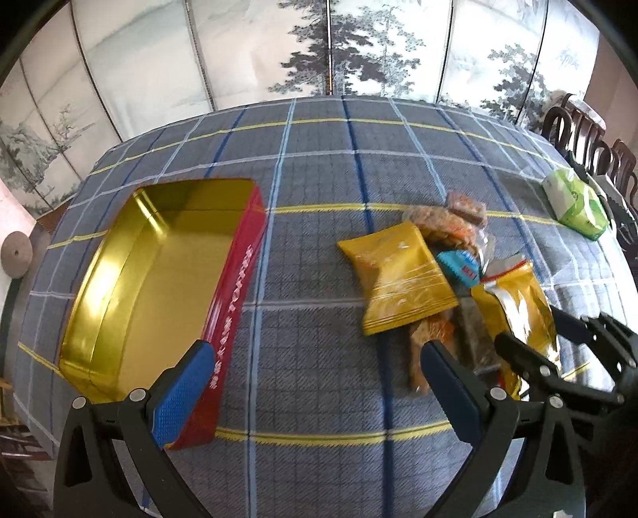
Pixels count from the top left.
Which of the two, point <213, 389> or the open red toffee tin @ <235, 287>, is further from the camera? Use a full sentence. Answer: In this photo, of point <213, 389> and the open red toffee tin @ <235, 287>, the more distant one is the open red toffee tin @ <235, 287>.
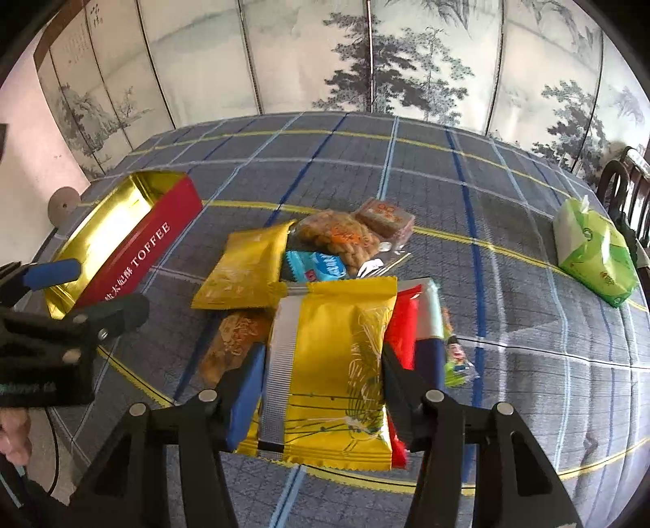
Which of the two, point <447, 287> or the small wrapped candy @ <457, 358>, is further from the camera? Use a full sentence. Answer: In this photo, of point <447, 287> and the small wrapped candy @ <457, 358>, the more distant one is point <447, 287>.
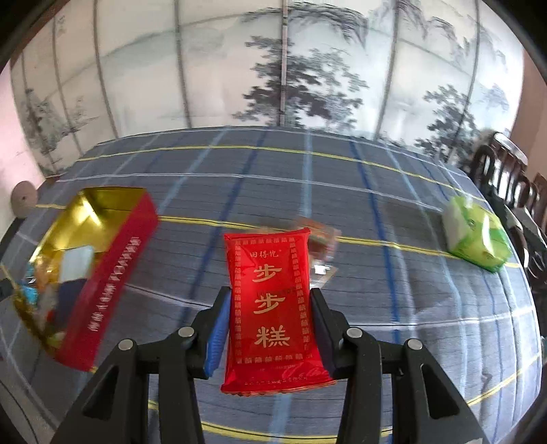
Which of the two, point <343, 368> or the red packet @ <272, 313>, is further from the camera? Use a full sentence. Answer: In this photo, of point <343, 368> and the red packet @ <272, 313>, the more distant one is the red packet @ <272, 313>.
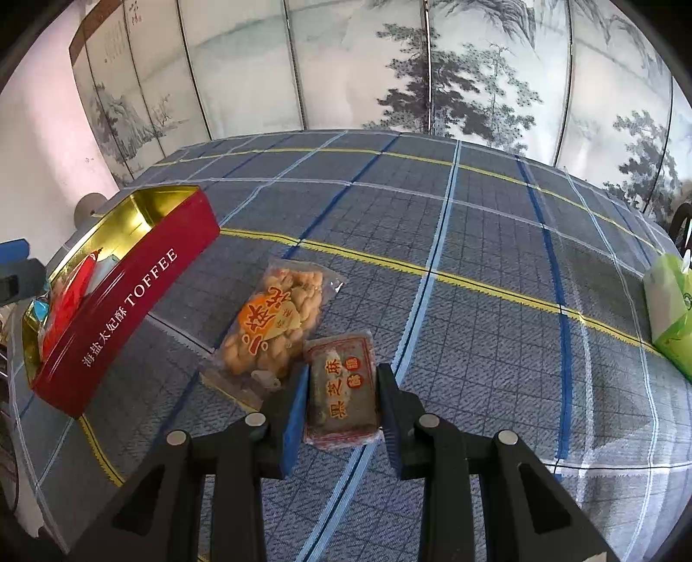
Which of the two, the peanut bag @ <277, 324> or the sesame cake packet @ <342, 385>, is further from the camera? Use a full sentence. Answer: In this photo, of the peanut bag @ <277, 324> and the sesame cake packet @ <342, 385>, the more distant one is the peanut bag.
